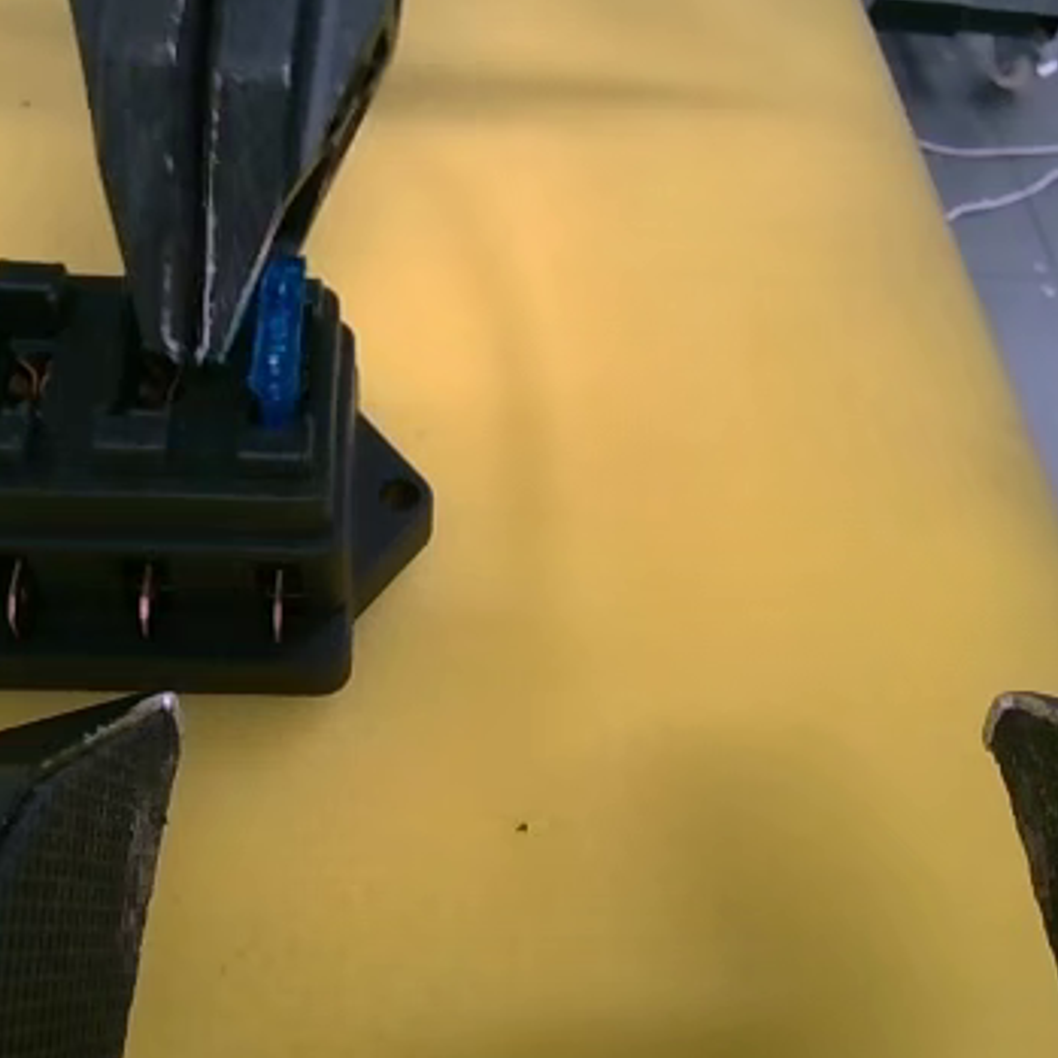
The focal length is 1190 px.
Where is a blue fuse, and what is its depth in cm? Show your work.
Pixel: (283, 280)
Edges: (274, 426), (279, 259)
Apparent span = √((279 - 274)² + (426 - 259)²) = 167 px
True span ≈ 1.7 cm
Distance from the camera = focal length × true span / apparent span = 1190 × 1.7 / 167 = 12.1 cm
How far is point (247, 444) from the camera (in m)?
0.120
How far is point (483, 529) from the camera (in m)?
0.159
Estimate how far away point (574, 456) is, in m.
0.167
